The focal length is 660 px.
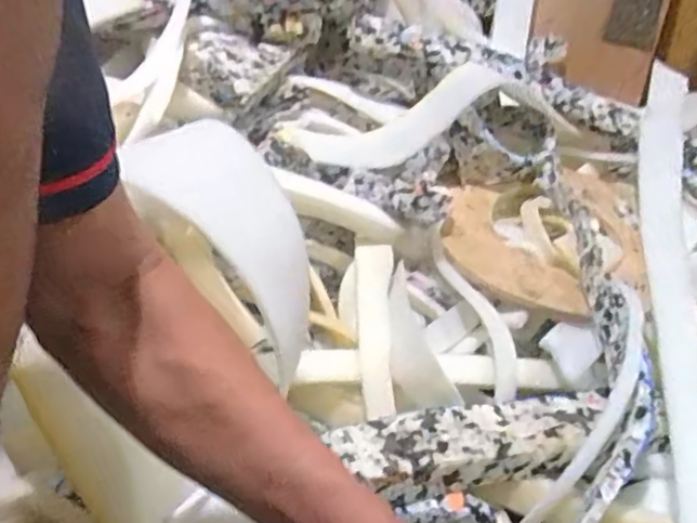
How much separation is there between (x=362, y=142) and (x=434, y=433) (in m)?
0.427

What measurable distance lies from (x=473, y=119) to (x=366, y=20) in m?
0.171

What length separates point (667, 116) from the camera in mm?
909

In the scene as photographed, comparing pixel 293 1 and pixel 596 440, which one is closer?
pixel 596 440

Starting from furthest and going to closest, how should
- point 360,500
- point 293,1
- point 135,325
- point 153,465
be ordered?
point 293,1 > point 153,465 > point 135,325 > point 360,500

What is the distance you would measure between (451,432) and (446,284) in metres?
0.205

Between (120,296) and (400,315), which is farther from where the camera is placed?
(400,315)

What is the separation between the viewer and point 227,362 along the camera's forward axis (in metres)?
0.327

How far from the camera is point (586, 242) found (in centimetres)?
71.4

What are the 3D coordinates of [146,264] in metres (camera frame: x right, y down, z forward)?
(-0.105, 0.004, 0.343)

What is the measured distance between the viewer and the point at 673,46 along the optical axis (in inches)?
44.09

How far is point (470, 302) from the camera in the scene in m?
0.681

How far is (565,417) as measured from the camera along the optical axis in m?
0.586

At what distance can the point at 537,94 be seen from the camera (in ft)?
2.885

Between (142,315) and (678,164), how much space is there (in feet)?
2.510

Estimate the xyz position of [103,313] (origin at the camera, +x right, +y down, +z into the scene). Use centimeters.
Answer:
(-12.5, 2.8, 33.1)

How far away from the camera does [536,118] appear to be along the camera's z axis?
2.911 feet

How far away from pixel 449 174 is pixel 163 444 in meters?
0.596

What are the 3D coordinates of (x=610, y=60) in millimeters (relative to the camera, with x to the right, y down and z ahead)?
(412, -306, 1116)

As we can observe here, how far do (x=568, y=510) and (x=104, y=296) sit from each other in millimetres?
411

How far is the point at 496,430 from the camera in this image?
548 millimetres

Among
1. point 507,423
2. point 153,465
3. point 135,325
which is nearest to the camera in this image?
point 135,325

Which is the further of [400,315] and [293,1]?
[293,1]
